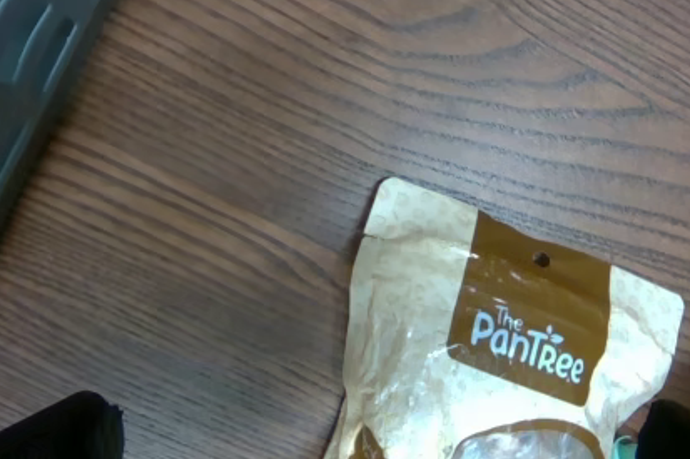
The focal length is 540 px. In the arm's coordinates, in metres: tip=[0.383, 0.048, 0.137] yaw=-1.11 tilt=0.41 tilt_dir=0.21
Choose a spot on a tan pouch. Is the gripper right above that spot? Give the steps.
Tan pouch: pixel (510, 342)
Spot straight below the gripper: (334, 291)
Gap right in the picture ≈ 0.068 m
Gap up in the picture ≈ -0.016 m
Picture right, in the arm's axes = (cos(yaw), sin(yaw)) = (cos(-1.11), sin(-1.11)) = (0.445, -0.896)
Picture up, in the arm's axes = (-sin(yaw), cos(yaw)) = (0.896, 0.445)
Move = gap right × picture right + gap up × picture up = 0.068 × (0.445, -0.896) + (-0.016) × (0.896, 0.445) = (0.016, -0.068) m
Goal = tip + move = (0.383, 0.048) + (0.016, -0.068) = (0.399, -0.020) m
Length of the move = √(0.016² + (-0.068)²) = 0.070 m
Lined up (within 0.02 m)? 0.070 ≥ 0.02, so no
